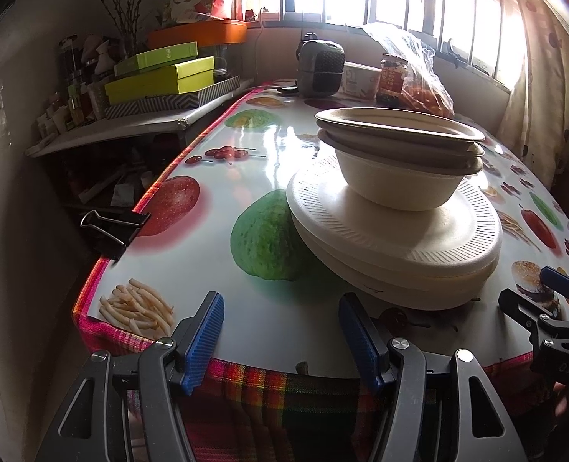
Would you say the counter seen at <219, 194> is behind the bowls seen at <399, 152>, depth-wise, from the camera's view?

Yes

Would you say the point at <389, 338> is behind the point at <147, 282>, depth-wise, from the camera's view?

No

Would you say the point at <416, 183> is behind the point at <234, 58>, depth-wise, from the camera's view?

No

